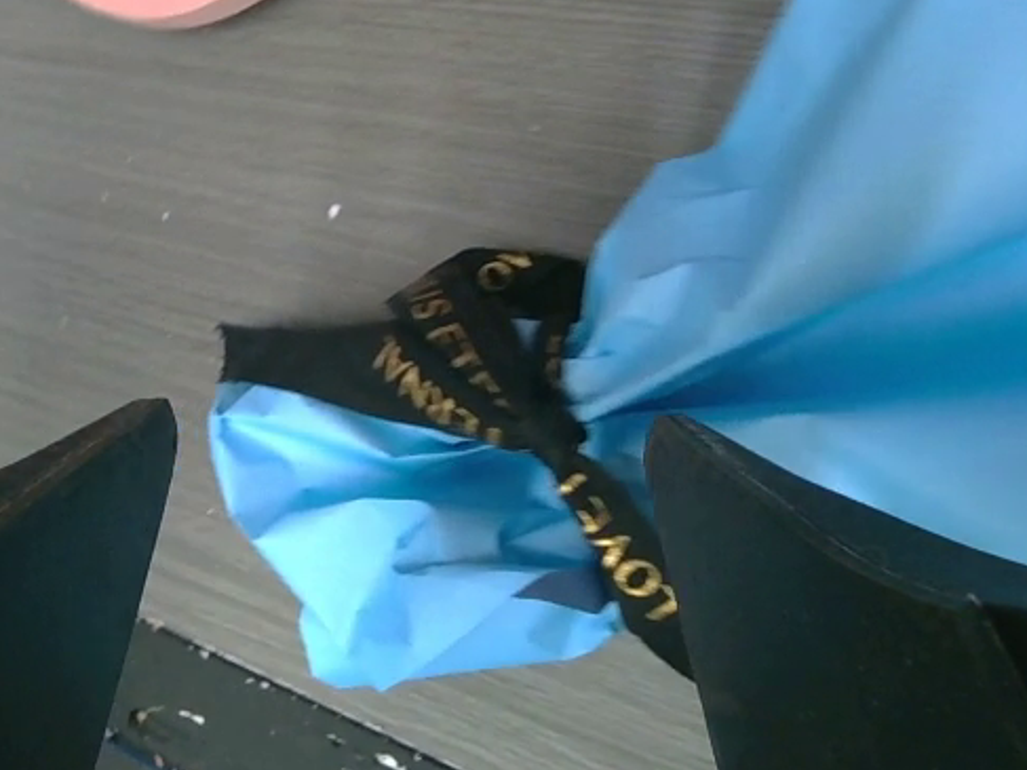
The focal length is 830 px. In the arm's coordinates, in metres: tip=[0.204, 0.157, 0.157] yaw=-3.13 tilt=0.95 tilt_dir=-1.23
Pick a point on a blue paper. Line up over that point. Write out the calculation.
Blue paper: at (850, 283)
Where the gripper would land: (513, 403)
Gap right in the image: about 0.074 m
Gap up in the image: about 0.028 m
Image right, in the arm's axes = (cos(yaw), sin(yaw)) = (cos(-3.13), sin(-3.13)) = (-1.000, -0.012)
Image up, in the arm's axes = (-sin(yaw), cos(yaw)) = (0.012, -1.000)
Move = gap right * image right + gap up * image up = 0.074 * (-1.000, -0.012) + 0.028 * (0.012, -1.000) = (-0.074, -0.029) m
New position = tip + move = (0.204, 0.157) + (-0.074, -0.029) = (0.130, 0.128) m
Distance to move = sqrt((-0.074)^2 + (-0.029)^2) = 0.079 m
Lined up before moving (within 0.02 m)? 0.079 >= 0.02, so no
